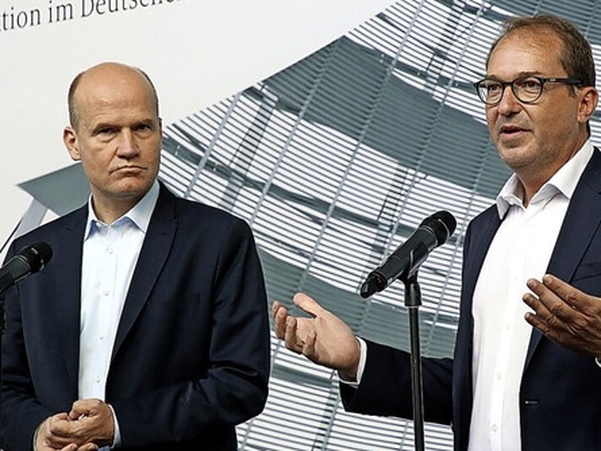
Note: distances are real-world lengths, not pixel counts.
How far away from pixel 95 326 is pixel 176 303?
8.7 inches

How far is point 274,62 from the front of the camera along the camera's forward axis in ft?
14.8

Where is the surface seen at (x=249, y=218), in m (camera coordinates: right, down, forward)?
(-0.18, -0.03, 4.45)

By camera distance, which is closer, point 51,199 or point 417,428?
point 417,428

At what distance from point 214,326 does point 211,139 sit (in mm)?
1636

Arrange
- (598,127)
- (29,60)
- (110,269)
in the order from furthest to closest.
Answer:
(29,60), (598,127), (110,269)

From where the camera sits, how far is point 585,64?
2.77 metres

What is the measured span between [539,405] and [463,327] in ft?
1.04

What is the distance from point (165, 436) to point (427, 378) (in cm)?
62

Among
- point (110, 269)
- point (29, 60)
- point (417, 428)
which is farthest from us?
point (29, 60)

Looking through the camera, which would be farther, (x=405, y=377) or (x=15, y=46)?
(x=15, y=46)

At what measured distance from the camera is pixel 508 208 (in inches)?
114

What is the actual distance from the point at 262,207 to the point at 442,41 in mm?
862

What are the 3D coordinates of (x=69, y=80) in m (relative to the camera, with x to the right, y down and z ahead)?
(-0.90, -0.57, 4.89)

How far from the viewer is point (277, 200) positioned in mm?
4455

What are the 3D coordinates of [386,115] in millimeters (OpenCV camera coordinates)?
(303, -386, 4363)

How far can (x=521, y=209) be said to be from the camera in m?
2.84

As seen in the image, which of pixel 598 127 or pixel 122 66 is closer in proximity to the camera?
pixel 122 66

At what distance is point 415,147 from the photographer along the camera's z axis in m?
4.34

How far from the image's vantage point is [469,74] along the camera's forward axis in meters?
4.26

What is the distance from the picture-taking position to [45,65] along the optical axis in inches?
195

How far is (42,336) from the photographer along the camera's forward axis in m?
3.07

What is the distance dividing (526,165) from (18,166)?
2699 mm
